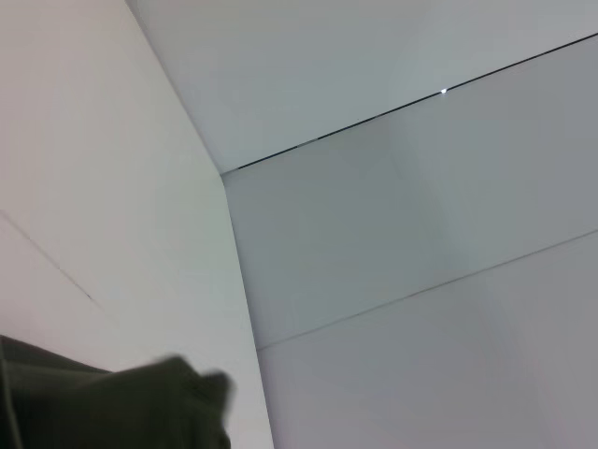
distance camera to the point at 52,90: 46.4 centimeters
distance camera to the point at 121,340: 42.2 centimeters
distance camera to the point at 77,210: 42.8 centimeters
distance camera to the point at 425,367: 80.5 centimeters
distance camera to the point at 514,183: 94.4 centimeters
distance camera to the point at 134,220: 54.3 centimeters
